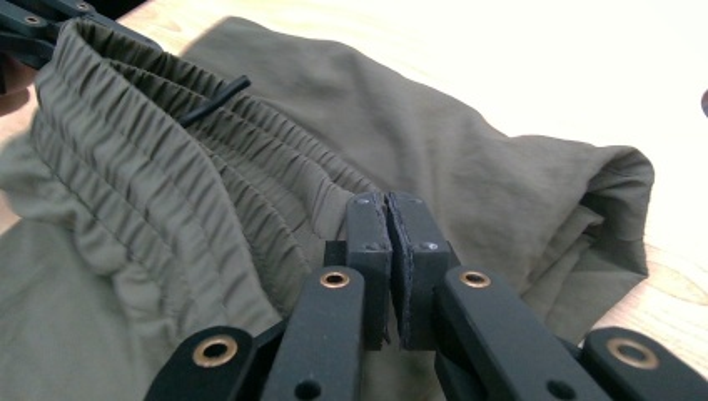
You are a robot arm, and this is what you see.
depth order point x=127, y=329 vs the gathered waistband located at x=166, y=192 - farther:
point x=127, y=329
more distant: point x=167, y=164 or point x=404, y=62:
point x=404, y=62
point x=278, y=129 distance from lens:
18.5 centimetres
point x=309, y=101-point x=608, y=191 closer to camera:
point x=608, y=191
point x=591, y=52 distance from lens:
21.2 centimetres
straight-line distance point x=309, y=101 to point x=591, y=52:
16.8 centimetres
